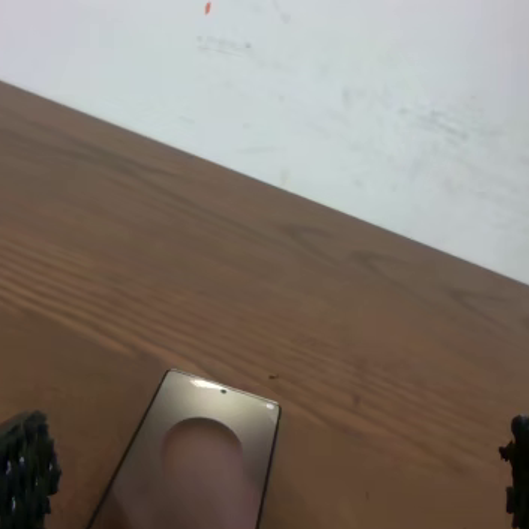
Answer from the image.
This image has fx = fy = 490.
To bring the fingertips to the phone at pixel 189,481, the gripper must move 6 centimetres left, 14 centimetres down and 11 centimetres forward.
